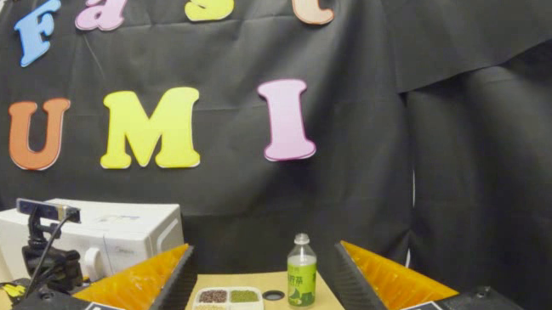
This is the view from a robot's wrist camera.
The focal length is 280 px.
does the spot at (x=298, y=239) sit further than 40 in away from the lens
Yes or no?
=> No
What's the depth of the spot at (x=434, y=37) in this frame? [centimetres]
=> 67 cm
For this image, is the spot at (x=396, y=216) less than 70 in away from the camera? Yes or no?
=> Yes
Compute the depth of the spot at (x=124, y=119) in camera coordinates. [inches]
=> 30 in
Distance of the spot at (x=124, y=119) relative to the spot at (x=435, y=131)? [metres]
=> 0.98 m
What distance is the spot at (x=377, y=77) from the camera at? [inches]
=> 34 in
